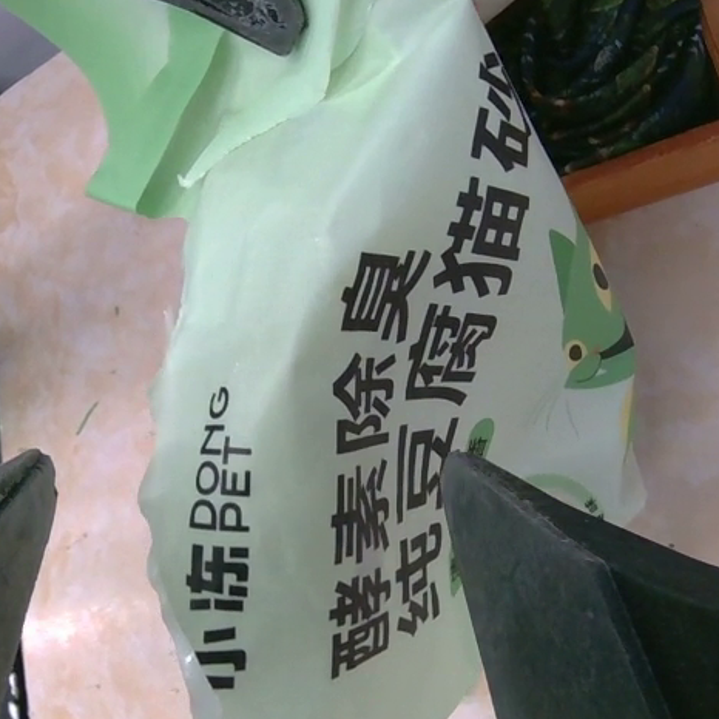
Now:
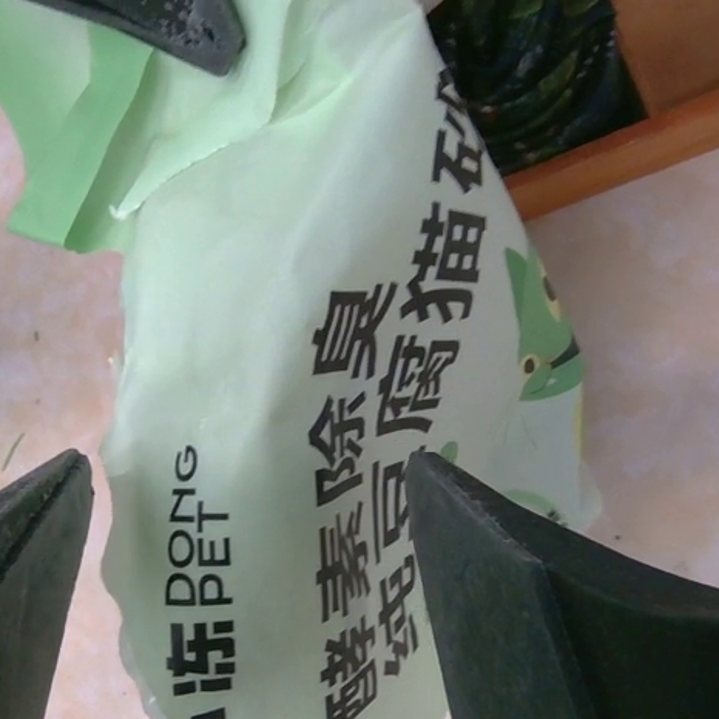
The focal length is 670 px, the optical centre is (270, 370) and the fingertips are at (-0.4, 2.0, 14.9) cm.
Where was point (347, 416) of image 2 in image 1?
[376, 376]
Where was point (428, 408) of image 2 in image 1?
[462, 380]
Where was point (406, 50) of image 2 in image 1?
[452, 31]
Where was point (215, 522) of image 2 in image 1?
[239, 456]
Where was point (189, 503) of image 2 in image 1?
[217, 438]
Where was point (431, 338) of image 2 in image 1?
[466, 310]
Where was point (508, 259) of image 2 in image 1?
[553, 242]
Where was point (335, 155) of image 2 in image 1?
[383, 128]
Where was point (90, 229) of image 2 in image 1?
[159, 196]
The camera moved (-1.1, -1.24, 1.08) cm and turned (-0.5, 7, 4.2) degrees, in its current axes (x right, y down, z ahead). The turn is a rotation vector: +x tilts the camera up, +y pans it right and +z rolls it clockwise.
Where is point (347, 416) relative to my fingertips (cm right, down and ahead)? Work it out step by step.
Same point in image 1: (376, 376)
Lens distortion: small
Without the rotation = (376, 376) rotated by (0.5, -7, -4.2) degrees = (293, 365)
Disparity in x = 293 − 347 = -54 px
Pixels from centre = 293 − 270 = 23 px
Depth = (focal length × move right − pixels from centre × move ahead) / disparity = (670 × (-1.1) − 23 × 1.08) / (-54) = (-737 − 24.84) / (-54) = -761.84 / (-54) = 14.1 cm
Right of the camera = (x − centre x) × depth / focal length = (347 − 270) × 14.1 / 670 = 1.6 cm
Down from the camera = (y − centre y) × depth / focal length = (416 − 370) × 14.1 / 670 = 1.0 cm
From the fingertips = (right, down, depth) − fingertips = (1.6, 1.0, 14.1) − (-0.4, 2.0, 14.9) = (2.0, -1.0, -0.8) cm
Would closing now pinch that exact spot? maybe
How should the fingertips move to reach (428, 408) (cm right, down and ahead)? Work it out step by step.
Same point in image 1: (462, 380)
Lens distortion: small
Without the rotation = (462, 380) rotated by (0.5, -7, -4.2) degrees = (376, 363)
Disparity in x = 376 − 428 = -52 px
Pixels from centre = 376 − 270 = 106 px
Depth = (focal length × move right − pixels from centre × move ahead) / disparity = (670 × (-1.1) − 106 × 1.08) / (-52) = (-737 − 114.48) / (-52) = -851.48 / (-52) = 16.4 cm
Right of the camera = (x − centre x) × depth / focal length = (428 − 270) × 16.4 / 670 = 3.9 cm
Down from the camera = (y − centre y) × depth / focal length = (408 − 370) × 16.4 / 670 = 0.9 cm
From the fingertips = (right, down, depth) − fingertips = (3.9, 0.9, 16.4) − (-0.4, 2.0, 14.9) = (4.3, -1.1, 1.5) cm
Would closing now pinch that exact spot? no
